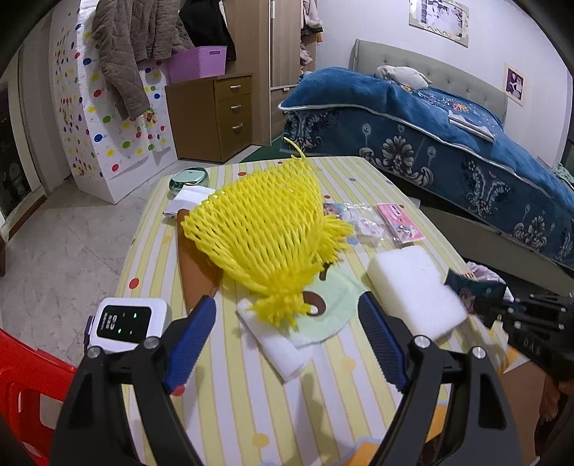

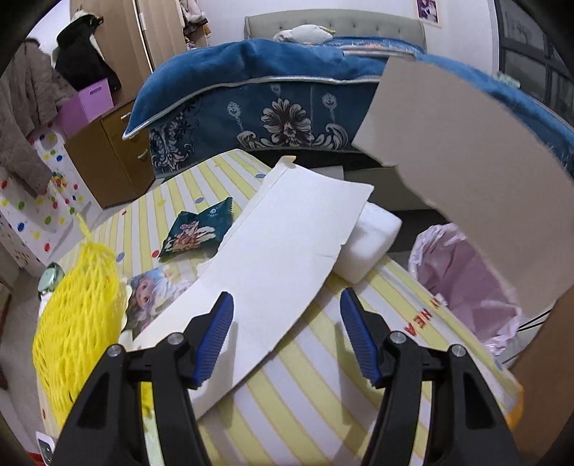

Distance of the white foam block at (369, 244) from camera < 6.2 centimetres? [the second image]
no
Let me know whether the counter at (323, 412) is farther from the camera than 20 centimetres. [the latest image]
no
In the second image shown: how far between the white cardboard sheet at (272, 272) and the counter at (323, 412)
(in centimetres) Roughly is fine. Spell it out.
nine centimetres
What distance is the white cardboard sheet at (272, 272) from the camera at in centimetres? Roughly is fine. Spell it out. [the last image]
fourteen centimetres
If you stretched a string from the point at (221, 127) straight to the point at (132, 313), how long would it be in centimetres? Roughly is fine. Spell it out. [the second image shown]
thirty-nine centimetres
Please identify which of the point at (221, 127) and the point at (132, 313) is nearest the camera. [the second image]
the point at (132, 313)
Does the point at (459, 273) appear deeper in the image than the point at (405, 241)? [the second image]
no
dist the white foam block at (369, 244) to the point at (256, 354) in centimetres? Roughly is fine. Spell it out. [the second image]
ten centimetres
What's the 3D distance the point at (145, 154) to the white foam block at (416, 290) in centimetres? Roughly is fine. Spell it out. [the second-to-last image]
one hundred fifty-seven centimetres
